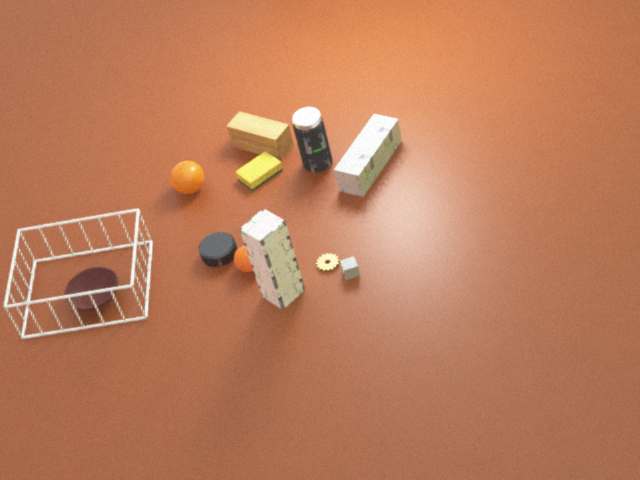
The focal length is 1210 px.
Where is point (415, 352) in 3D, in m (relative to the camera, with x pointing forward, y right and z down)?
(2.456, 0.195, 0.229)

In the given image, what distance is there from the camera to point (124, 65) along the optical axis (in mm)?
3350

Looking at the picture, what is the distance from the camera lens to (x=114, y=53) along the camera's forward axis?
3.40 metres

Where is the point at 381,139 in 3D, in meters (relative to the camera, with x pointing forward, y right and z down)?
(2.826, 0.144, -0.236)

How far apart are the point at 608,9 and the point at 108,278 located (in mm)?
1455

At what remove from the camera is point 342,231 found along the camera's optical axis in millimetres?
2737

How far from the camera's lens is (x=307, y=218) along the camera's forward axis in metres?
2.79

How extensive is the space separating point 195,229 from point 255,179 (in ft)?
0.62

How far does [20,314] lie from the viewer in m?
2.70

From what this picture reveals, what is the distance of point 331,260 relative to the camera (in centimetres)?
266.9

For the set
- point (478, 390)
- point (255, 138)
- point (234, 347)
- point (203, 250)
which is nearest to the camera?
point (478, 390)

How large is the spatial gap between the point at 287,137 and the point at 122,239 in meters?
0.47

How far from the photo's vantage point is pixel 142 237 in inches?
108.11

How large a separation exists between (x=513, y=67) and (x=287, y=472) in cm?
126.1

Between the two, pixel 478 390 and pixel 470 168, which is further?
pixel 470 168

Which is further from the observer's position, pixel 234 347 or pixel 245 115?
pixel 245 115

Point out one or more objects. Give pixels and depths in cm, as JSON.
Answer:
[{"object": "gear", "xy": [329, 266], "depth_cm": 265.7}, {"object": "cube", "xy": [350, 268], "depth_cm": 260.9}]

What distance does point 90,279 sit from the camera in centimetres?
276.1
